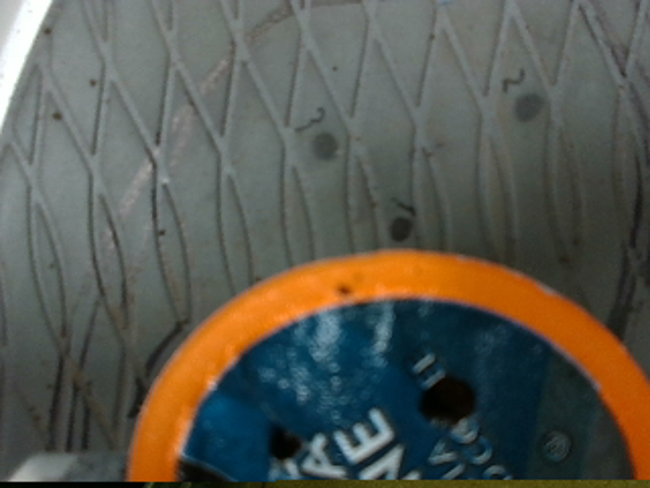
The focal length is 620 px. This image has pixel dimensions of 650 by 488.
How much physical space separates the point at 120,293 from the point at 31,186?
0.021 m

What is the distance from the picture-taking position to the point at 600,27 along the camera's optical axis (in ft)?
0.294

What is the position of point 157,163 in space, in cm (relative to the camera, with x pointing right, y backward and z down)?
(-2.7, -9.6, -1.2)

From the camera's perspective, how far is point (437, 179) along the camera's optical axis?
0.093 metres

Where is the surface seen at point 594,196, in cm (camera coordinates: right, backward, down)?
(3.8, -9.2, -0.7)

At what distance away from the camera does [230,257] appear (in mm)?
97

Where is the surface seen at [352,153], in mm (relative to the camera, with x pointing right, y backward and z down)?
(3, -94, -13)

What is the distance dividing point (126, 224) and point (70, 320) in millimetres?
18

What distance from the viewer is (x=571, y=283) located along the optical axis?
0.309ft

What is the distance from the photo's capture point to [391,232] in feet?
0.311

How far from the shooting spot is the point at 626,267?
93mm

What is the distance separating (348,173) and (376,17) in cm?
2.3

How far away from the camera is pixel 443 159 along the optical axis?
3.66 inches

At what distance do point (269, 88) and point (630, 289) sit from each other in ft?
0.203

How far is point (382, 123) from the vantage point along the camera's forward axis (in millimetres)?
93

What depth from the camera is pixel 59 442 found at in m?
0.102

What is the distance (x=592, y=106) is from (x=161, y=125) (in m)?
0.064
